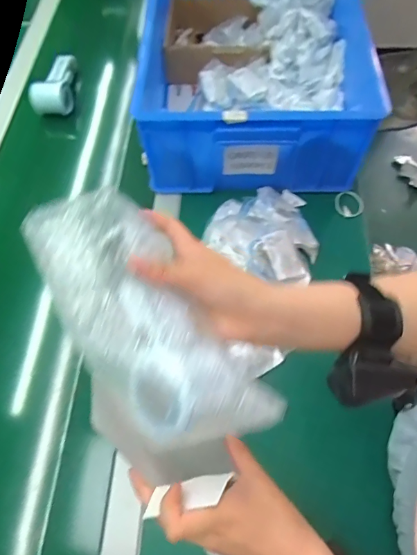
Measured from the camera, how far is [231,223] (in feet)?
1.865

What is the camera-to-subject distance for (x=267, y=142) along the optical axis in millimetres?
562

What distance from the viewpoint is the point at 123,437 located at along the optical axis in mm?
292

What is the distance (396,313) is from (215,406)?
165 millimetres

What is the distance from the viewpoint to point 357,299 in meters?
0.313

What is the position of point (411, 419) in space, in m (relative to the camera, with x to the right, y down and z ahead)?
(0.218, 0.153, 0.437)

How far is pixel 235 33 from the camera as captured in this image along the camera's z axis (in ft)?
2.567

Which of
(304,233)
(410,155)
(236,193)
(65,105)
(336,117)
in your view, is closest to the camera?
(336,117)

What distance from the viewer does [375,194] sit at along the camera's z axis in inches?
61.64

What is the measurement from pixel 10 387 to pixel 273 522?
846 mm

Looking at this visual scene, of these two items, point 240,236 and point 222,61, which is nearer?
point 240,236

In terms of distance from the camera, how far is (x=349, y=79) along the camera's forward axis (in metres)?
0.757

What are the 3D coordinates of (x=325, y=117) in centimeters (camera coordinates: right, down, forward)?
(15.2, -20.7, 52.8)

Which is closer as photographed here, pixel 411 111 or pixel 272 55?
pixel 272 55

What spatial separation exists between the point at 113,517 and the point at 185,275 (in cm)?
34.6

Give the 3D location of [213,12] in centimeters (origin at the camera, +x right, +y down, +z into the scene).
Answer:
(1.0, -52.8, 80.9)

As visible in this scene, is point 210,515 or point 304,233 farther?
point 304,233

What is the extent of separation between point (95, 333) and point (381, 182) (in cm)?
157.5

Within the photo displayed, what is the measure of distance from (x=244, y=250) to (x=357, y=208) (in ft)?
0.746

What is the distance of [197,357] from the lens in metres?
0.272

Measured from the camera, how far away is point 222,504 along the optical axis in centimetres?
29.0

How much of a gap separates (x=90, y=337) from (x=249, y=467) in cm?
16.4

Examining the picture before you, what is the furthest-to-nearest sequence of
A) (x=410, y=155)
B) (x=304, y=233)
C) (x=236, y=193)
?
(x=410, y=155) → (x=236, y=193) → (x=304, y=233)
